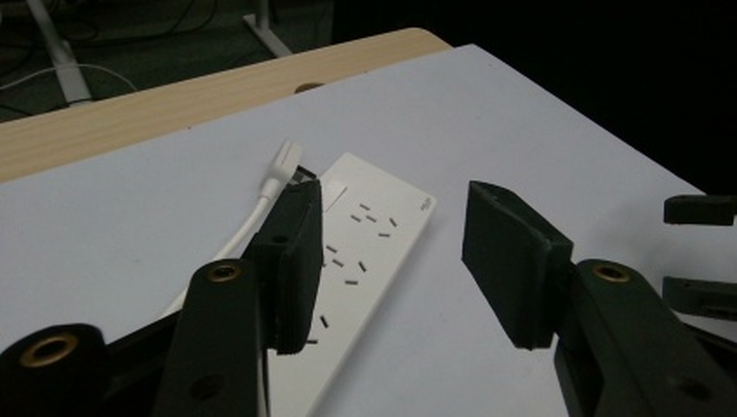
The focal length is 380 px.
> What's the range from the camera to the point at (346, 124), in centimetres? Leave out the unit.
36.4
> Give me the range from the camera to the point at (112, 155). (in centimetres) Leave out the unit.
29.7
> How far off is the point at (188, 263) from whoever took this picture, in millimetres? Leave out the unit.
251
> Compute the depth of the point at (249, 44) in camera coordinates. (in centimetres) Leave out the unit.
167.4
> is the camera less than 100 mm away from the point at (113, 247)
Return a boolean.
False
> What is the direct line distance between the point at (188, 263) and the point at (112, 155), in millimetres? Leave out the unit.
123
